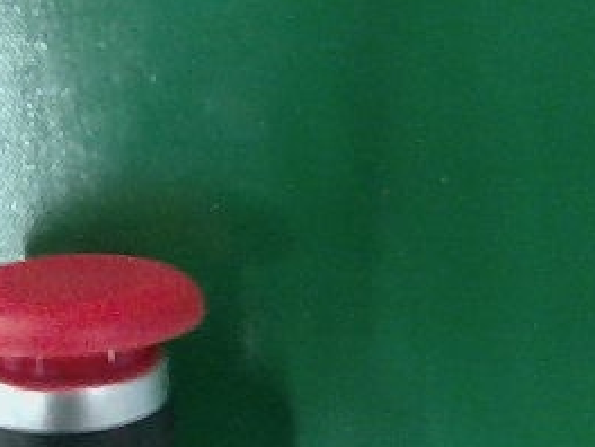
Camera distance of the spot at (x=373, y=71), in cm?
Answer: 15.8 cm
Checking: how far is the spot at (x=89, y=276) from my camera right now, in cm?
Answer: 15.2 cm
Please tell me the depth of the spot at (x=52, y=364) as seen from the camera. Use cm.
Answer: 14.4 cm
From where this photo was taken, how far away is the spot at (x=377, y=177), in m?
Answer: 0.161 m
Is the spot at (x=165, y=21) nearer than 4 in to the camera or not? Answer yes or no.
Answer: No
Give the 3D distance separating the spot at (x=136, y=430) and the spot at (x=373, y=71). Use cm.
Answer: 6.3 cm
